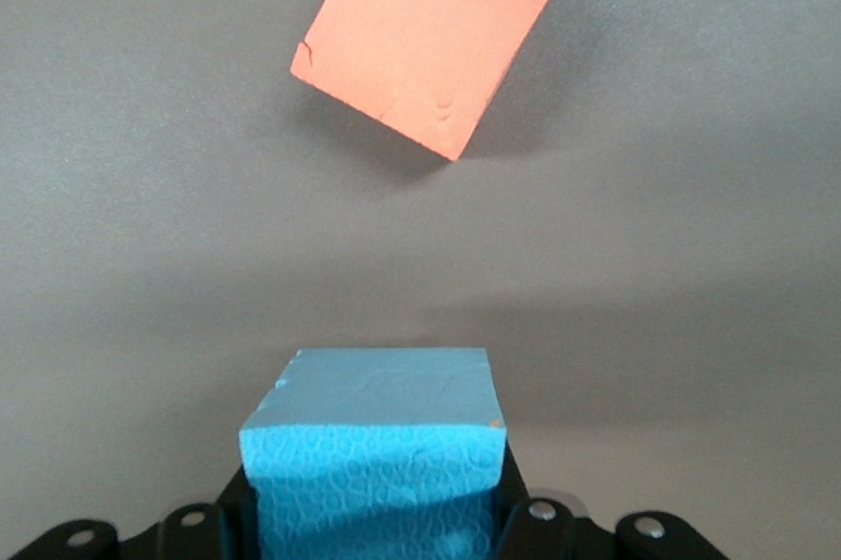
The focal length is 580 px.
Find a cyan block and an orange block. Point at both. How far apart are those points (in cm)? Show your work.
Cyan block: pixel (374, 445), depth ≈ 12.0 cm
Orange block: pixel (433, 5), depth ≈ 16.8 cm
Difference across the image ≈ 11.3 cm
Depth difference = 16.8 - 12.0 = 4.8 cm
Straight-line distance = √(difference across the image² + depth difference²) = √(11.3² + 4.8²) = 12.3 cm
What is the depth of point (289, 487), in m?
0.12
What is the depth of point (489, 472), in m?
0.12
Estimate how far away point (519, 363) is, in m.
0.25
